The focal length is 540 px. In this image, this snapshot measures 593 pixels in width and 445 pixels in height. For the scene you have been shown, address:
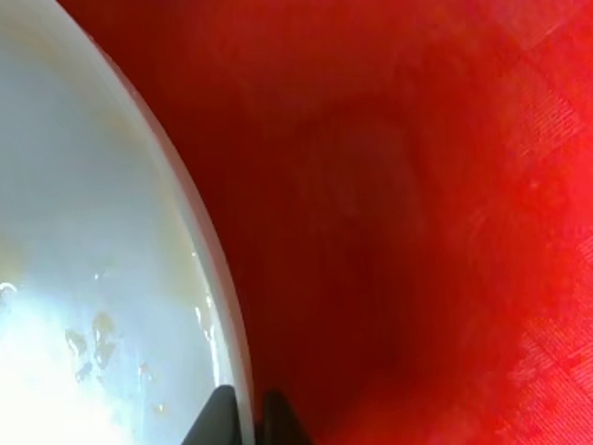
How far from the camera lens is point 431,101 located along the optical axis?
0.286ft

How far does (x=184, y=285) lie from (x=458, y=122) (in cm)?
5.4

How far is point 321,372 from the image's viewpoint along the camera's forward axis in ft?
0.330

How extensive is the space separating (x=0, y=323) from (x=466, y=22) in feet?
0.347

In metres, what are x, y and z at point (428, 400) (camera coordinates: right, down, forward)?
(0.022, 0.031, 0.096)

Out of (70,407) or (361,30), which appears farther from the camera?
(70,407)

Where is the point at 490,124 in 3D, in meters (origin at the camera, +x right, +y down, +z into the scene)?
(0.029, -0.015, 0.086)

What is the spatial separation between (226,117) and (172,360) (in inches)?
1.81

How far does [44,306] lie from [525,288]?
0.089m

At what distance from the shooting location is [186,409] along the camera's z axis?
102 mm

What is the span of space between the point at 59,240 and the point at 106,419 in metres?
0.037

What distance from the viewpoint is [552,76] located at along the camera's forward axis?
3.23 inches

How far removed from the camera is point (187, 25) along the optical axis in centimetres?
9.6

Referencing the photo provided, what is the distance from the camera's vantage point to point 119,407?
10.5 cm

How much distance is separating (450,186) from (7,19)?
0.278 ft

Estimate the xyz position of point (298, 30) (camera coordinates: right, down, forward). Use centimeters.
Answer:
(0.0, -3.2, 9.1)

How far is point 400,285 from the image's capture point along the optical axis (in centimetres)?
9.4

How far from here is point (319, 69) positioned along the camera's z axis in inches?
3.58

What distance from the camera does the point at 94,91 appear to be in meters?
0.095
